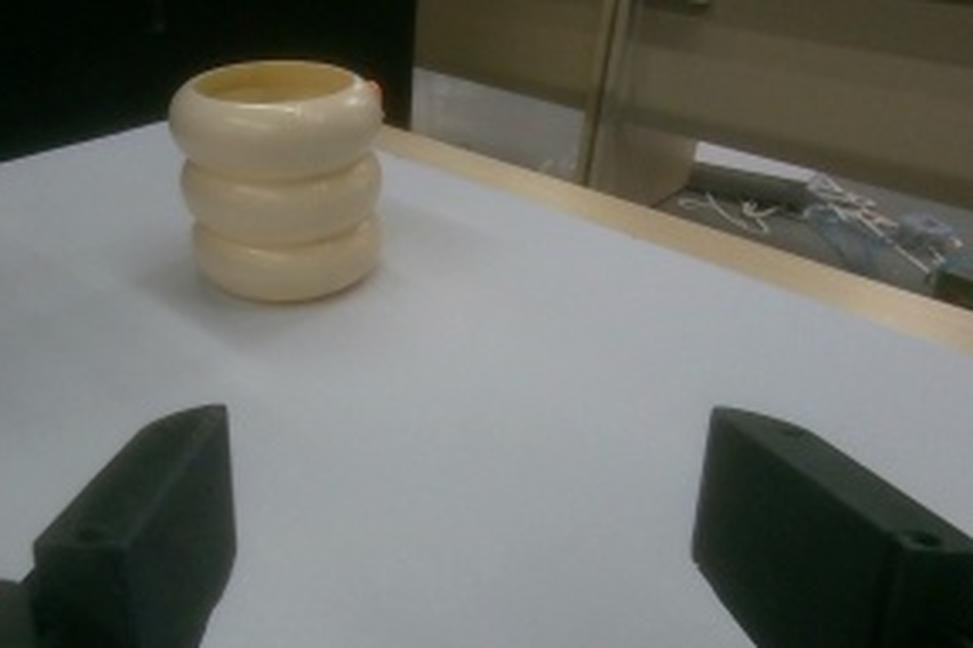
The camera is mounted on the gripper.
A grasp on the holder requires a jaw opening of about 96 mm.
